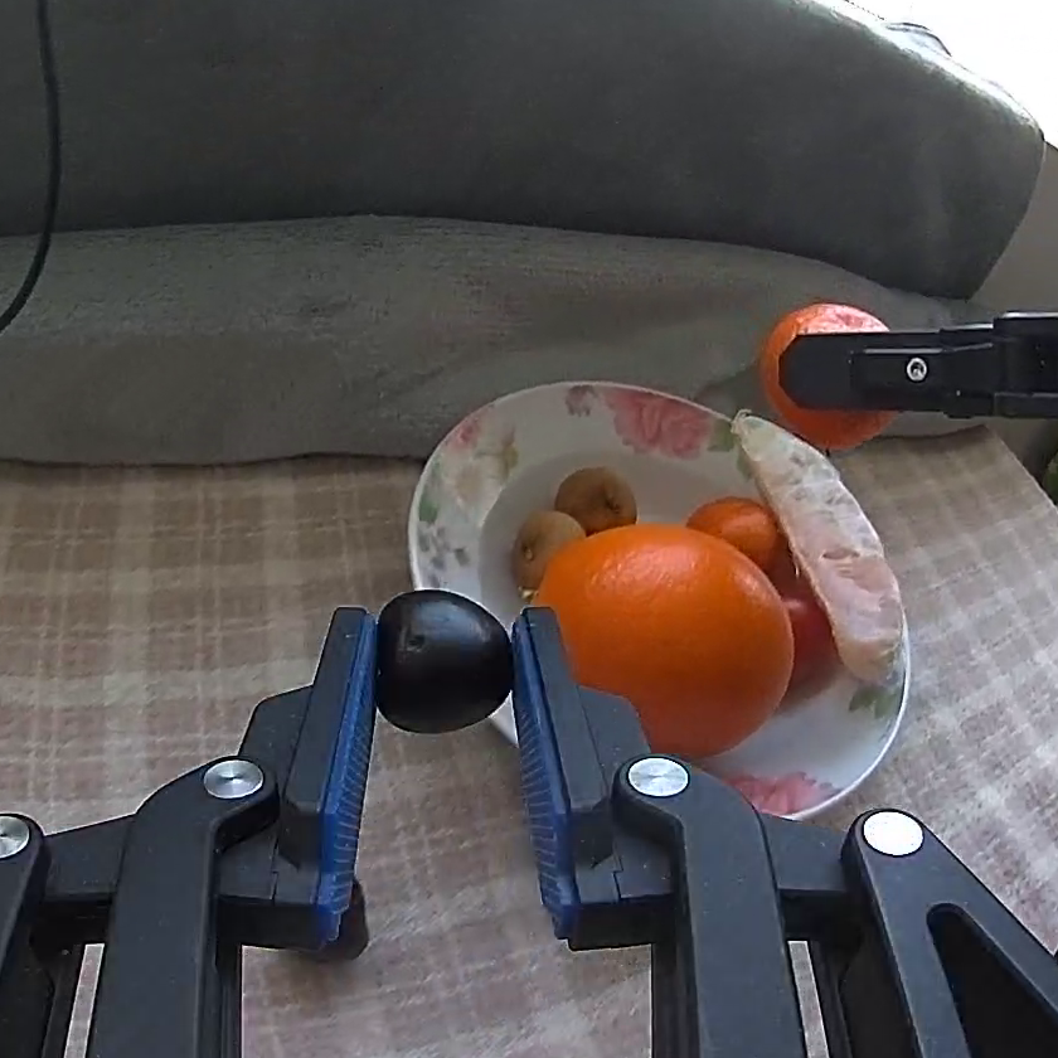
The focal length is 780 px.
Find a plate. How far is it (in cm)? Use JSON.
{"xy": [460, 462], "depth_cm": 25.4}
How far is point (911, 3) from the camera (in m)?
1.095
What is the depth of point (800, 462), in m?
0.263
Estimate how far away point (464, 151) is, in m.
0.274
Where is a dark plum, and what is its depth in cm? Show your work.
Pixel: (442, 660)
Endpoints: (443, 591), (443, 732)
Span in pixels = 732 - 591 = 141 px
Physical span ≈ 2.2 cm
Distance = focal length × physical span / span in pixels = 780 × 2.2 / 141 = 12.2 cm
